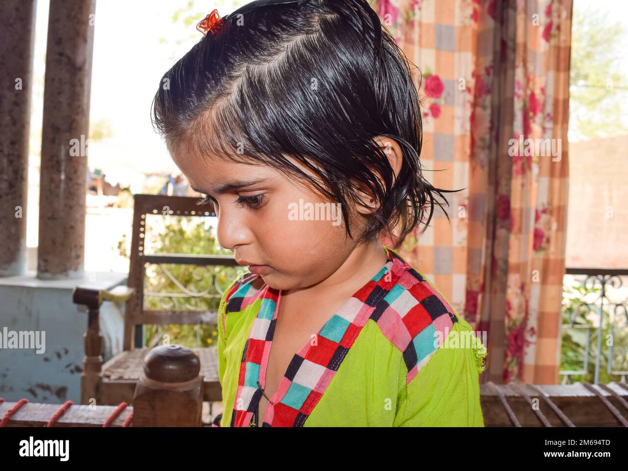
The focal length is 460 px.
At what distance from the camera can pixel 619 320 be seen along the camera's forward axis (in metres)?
2.87

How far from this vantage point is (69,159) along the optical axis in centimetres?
232

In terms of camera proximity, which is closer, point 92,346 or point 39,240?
point 92,346

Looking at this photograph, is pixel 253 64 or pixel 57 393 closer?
pixel 253 64

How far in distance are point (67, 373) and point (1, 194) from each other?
3.19 ft

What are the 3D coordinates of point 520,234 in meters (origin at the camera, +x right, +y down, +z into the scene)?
(1.04, 0.00, 2.30)

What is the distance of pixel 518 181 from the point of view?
2.26 metres

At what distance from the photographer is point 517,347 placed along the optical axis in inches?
92.6

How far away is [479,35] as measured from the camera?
2.25 meters

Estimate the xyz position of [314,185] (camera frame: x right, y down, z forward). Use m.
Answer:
(0.00, -0.06, 0.59)

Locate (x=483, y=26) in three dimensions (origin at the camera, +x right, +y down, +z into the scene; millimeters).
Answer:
(828, -1020, 2231)

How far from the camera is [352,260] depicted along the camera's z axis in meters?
0.72

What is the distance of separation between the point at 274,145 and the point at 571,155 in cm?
270

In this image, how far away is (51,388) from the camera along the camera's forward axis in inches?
91.3

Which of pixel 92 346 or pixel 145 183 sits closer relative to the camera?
pixel 92 346

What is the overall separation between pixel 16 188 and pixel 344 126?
2354 millimetres

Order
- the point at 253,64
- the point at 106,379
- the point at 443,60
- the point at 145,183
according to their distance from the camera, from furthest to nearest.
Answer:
the point at 145,183
the point at 443,60
the point at 106,379
the point at 253,64

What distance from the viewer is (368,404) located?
2.07 ft

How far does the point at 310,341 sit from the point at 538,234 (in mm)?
2019

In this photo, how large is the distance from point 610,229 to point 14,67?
3448mm

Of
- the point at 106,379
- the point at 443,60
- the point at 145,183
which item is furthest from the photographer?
the point at 145,183

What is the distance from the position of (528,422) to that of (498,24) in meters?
2.11

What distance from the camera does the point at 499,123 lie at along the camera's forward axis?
2323 millimetres
